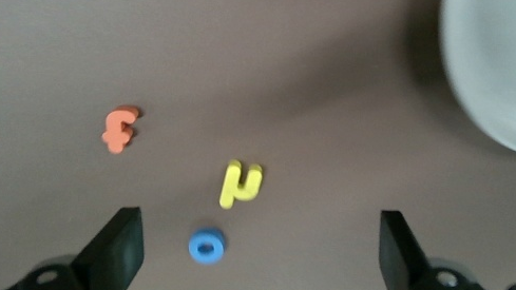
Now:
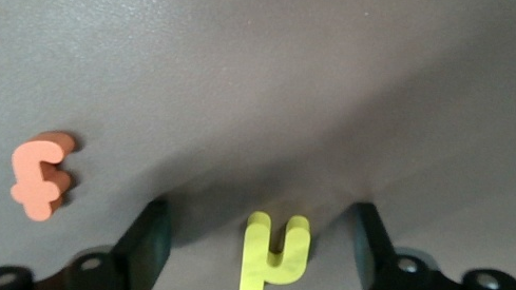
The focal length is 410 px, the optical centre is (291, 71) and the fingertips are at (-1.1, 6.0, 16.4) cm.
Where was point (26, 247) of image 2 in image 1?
[105, 167]
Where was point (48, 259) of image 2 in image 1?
[115, 174]
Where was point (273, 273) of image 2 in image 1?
[239, 193]
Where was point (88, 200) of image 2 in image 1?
[142, 144]
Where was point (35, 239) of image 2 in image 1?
[110, 163]
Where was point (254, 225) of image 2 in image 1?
[233, 167]
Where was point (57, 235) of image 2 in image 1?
[122, 161]
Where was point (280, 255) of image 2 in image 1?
[244, 184]
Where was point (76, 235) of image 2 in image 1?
[132, 162]
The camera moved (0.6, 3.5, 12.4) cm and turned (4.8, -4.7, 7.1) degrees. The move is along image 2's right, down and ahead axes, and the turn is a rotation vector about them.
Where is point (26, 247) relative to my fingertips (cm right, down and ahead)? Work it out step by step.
Same point in image 1: (105, 167)
Lens distortion: small
Without the rotation = (105, 167) rotated by (-4.8, 4.7, -7.1) degrees = (155, 221)
Disparity in x = 155 − 26 = 129 px
Pixels from centre = 155 − 291 = -136 px
Depth = (focal length × move right − pixels from centre × move ahead) / disparity = (410 × 0.6 − (-136) × 12.4) / 129 = (246 − (-1686.4)) / 129 = 1932.4 / 129 = 15.0 cm
Right of the camera = (x − centre x) × depth / focal length = (26 − 291) × 15.0 / 410 = -9.7 cm
Down from the camera = (y − centre y) × depth / focal length = (247 − 71) × 15.0 / 410 = 6.4 cm
From the fingertips = (right, down, depth) − fingertips = (-9.7, 6.4, 15.0) − (-1.1, 6.0, 16.4) = (-8.6, 0.4, -1.4) cm
Would closing now pinch that exact spot? no
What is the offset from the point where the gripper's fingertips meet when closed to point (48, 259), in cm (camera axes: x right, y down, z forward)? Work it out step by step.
Same point in image 1: (115, 174)
Lens distortion: small
Without the rotation = (115, 174) rotated by (-4.8, 4.7, -7.1) degrees = (165, 227)
Disparity in x = 165 − 48 = 117 px
Pixels from centre = 165 − 291 = -126 px
Depth = (focal length × move right − pixels from centre × move ahead) / disparity = (410 × 0.6 − (-126) × 12.4) / 117 = (246 − (-1562.4)) / 117 = 1808.4 / 117 = 15.5 cm
Right of the camera = (x − centre x) × depth / focal length = (48 − 291) × 15.5 / 410 = -9.2 cm
Down from the camera = (y − centre y) × depth / focal length = (259 − 71) × 15.5 / 410 = 7.1 cm
From the fingertips = (right, down, depth) − fingertips = (-9.2, 7.1, 15.5) − (-1.1, 6.0, 16.4) = (-8.1, 1.1, -0.9) cm
Would closing now pinch that exact spot? no
